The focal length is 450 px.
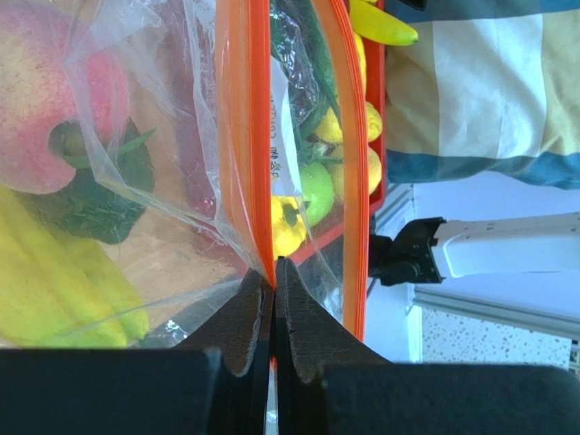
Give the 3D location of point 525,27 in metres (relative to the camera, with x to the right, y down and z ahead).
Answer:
(0.295, -0.239, 0.558)

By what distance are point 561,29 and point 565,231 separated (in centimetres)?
27.1

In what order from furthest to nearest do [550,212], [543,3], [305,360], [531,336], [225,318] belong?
1. [531,336]
2. [550,212]
3. [543,3]
4. [225,318]
5. [305,360]

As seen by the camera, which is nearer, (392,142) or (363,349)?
(363,349)

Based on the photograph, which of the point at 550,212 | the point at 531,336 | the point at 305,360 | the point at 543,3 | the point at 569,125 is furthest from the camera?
the point at 531,336

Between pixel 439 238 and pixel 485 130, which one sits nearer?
pixel 439 238

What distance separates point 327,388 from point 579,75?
0.688 meters

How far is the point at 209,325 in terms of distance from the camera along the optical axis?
0.089 m

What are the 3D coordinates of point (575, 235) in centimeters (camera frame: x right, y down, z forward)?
(29.0, 1.8, 45.7)

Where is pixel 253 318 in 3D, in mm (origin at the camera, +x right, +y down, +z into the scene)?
(-8, 21, 93)

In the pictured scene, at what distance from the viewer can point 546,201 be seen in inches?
29.95

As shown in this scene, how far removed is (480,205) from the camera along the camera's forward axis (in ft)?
2.695

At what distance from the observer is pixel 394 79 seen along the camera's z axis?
64.4 centimetres

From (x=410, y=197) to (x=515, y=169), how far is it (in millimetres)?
226

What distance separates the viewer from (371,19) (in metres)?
0.489

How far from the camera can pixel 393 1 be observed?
581 millimetres

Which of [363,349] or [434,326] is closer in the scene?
[363,349]

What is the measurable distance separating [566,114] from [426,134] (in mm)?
181

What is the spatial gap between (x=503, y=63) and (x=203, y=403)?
0.650 metres

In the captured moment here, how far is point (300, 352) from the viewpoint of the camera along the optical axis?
7.6 centimetres

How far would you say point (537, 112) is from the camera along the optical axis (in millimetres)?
600

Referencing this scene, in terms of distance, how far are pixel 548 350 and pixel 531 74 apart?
0.670 metres

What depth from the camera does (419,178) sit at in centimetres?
71.6
